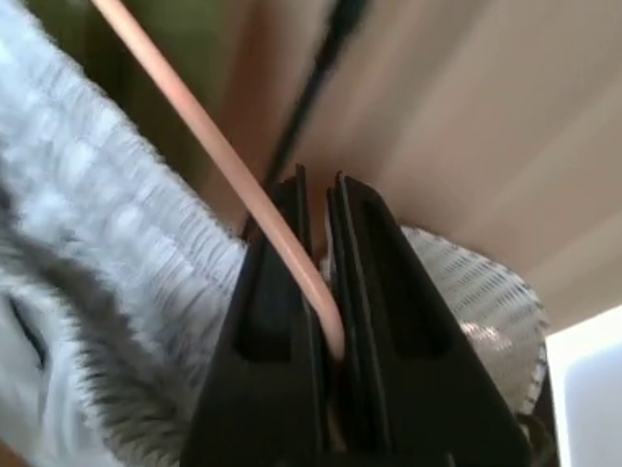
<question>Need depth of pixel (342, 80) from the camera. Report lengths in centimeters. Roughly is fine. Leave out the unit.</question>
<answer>82</answer>
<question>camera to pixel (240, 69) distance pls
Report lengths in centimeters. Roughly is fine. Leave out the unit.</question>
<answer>81</answer>
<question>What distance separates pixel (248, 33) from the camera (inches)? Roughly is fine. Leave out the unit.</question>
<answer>29</answer>
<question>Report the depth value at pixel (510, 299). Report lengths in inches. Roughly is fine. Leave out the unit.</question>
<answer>34</answer>
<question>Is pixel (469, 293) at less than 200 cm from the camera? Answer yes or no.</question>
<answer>yes</answer>
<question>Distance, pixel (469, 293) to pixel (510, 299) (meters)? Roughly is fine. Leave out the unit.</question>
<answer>0.06</answer>
